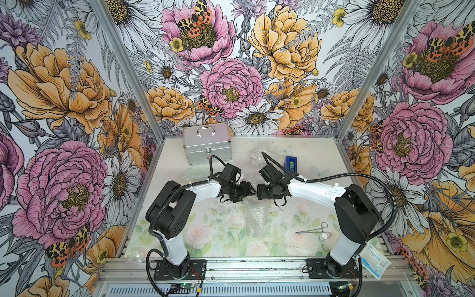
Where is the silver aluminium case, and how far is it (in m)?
(200, 142), 0.998 m
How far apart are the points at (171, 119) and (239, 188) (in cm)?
65.5
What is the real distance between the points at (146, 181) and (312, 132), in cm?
108.1
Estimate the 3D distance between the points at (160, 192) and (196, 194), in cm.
9.7
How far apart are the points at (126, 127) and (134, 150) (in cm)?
13.2
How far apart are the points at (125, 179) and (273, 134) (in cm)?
89.5
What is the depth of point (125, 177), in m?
0.90
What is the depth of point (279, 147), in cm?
118.1
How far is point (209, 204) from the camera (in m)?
0.94
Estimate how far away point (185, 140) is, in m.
1.00
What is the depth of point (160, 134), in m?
1.23
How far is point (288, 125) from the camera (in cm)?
121.6
